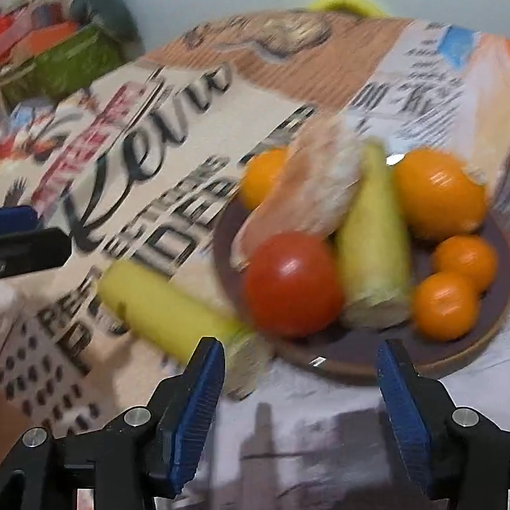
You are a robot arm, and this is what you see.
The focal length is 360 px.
- Which way, left or right, should the red tomato at column 291, row 284 be dragged across the image to reach the dark round plate at column 475, row 338?
- Right.
- Must the yellow corn cob go left or right to be in the horizontal centre of the picture?
- Left.
- is the yellow corn cob too wide for a gripper opening of 0.8 inches? Yes or no?
- Yes.
